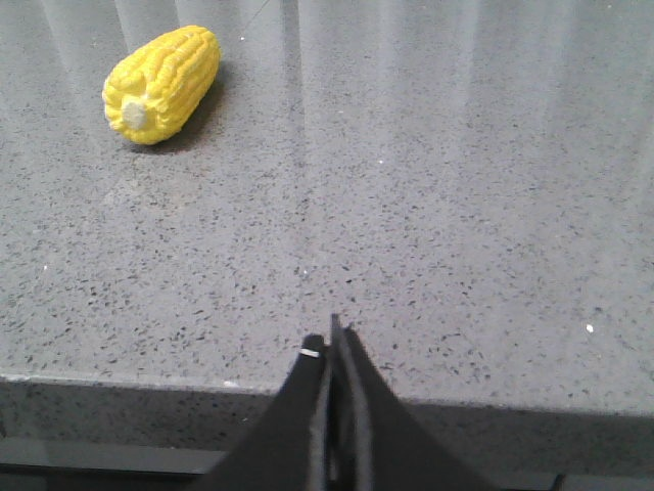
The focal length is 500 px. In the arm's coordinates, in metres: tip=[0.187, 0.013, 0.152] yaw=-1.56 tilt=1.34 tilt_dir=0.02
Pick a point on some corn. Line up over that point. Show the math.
Corn: at (153, 91)
Where the gripper would land: (345, 482)
Offset right in the picture ≈ -0.101 m
Offset up in the picture ≈ 0.208 m
Picture right, in the arm's axes = (cos(yaw), sin(yaw)) = (cos(-1.56), sin(-1.56)) = (0.011, -1.000)
Picture up, in the arm's axes = (-sin(yaw), cos(yaw)) = (1.000, 0.011)
Move = offset right × picture right + offset up × picture up = -0.101 × (0.011, -1.000) + 0.208 × (1.000, 0.011) = (0.207, 0.103) m
New position = tip + move = (0.187, 0.013) + (0.207, 0.103) = (0.394, 0.116) m
Distance to move = √(0.207² + 0.103²) = 0.231 m
Lined up before moving (within 0.02 m)? 0.231 ≥ 0.02, so no
